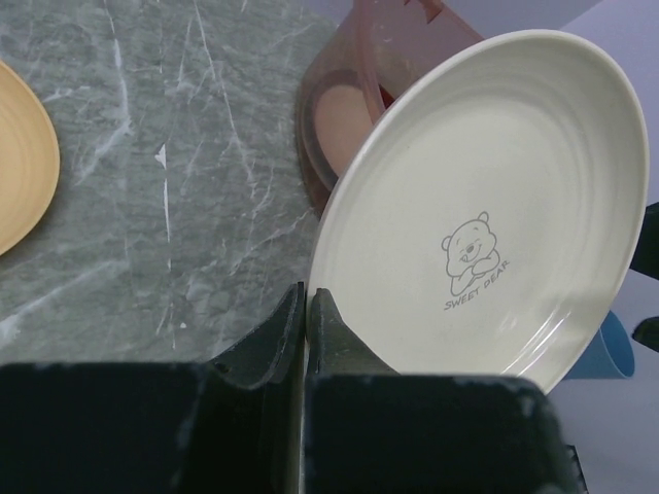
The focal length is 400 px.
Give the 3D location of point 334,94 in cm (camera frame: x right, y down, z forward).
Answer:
(0.8, -19.6, 50.7)

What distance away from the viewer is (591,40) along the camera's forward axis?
2.214ft

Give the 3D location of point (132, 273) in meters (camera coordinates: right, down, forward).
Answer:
(-0.165, 0.020, 0.337)

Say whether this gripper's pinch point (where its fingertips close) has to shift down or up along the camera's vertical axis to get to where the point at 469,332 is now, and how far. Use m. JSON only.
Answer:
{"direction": "down", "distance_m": 0.028}

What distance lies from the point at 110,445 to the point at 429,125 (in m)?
0.15

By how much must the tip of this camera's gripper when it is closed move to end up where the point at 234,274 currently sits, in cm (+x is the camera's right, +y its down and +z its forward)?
(-8.6, 0.6, 24.5)

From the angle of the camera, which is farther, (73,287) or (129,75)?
(129,75)

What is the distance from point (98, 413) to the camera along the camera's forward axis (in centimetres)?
3.2

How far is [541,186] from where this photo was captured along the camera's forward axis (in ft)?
0.66

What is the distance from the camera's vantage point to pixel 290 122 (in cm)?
50.0

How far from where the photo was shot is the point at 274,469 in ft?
0.23

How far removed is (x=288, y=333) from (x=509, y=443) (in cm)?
7.2

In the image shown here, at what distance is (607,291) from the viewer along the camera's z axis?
224mm

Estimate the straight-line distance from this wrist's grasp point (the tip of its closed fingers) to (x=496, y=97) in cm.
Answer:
11.1

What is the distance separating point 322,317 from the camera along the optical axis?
11.0 centimetres

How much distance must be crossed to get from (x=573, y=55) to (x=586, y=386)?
693mm

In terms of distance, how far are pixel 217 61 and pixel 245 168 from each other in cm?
13.3

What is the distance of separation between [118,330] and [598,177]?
0.34 metres

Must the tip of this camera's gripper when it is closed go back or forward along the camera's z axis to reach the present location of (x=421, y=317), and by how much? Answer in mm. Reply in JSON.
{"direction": "forward", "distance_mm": 47}

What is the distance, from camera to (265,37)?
20.32 inches

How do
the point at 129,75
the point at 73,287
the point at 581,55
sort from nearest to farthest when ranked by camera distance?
the point at 581,55 < the point at 73,287 < the point at 129,75

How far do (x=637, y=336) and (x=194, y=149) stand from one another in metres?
0.38

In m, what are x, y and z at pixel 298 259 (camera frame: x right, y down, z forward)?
(-0.033, 0.011, 0.446)

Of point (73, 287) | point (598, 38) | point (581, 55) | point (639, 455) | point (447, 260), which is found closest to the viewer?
point (581, 55)

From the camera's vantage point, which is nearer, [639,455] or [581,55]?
[581,55]

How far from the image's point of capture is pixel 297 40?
55.4 cm

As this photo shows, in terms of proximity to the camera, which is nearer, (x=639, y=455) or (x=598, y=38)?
(x=639, y=455)
